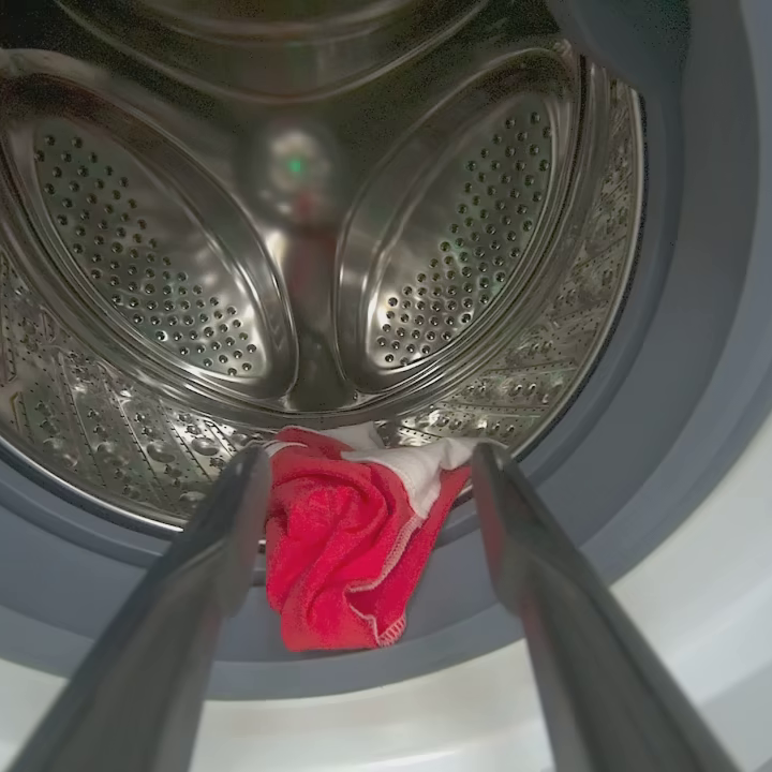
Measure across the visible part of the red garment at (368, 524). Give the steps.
Physical size ~ 9.2 cm
Endpoints: (359, 648), (374, 449)
Apparent size = sqrt((374 - 359)**2 + (648 - 449)**2) = 200 px
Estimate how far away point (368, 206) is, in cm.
44.5
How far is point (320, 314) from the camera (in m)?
0.49
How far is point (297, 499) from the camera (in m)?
0.24
